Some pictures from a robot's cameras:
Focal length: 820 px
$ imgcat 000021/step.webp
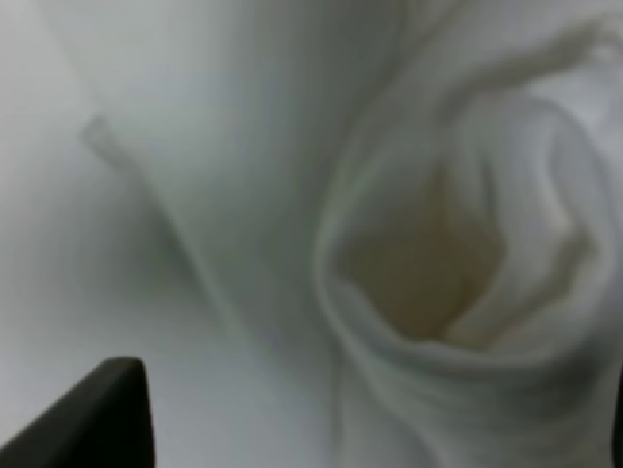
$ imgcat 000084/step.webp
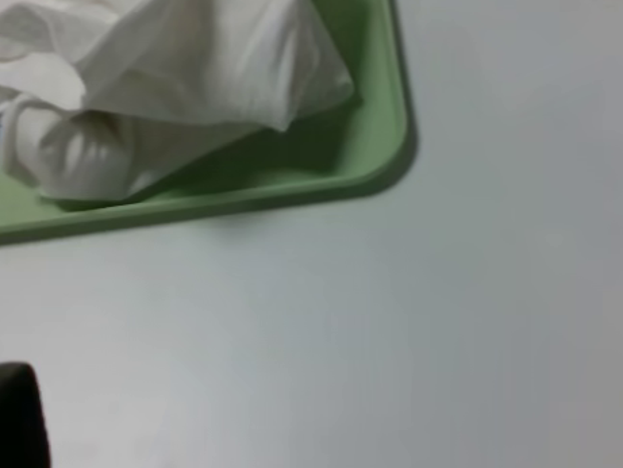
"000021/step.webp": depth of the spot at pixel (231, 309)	22.0 cm
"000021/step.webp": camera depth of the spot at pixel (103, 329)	20.4 cm
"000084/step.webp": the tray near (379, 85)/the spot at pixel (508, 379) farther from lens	the tray near (379, 85)
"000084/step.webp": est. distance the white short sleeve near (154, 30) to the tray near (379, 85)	13.7 cm
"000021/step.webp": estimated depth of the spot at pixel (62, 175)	19.8 cm
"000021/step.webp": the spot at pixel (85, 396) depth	11.0 cm
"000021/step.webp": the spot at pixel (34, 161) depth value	19.4 cm
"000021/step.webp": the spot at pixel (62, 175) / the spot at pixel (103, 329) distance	3.9 cm
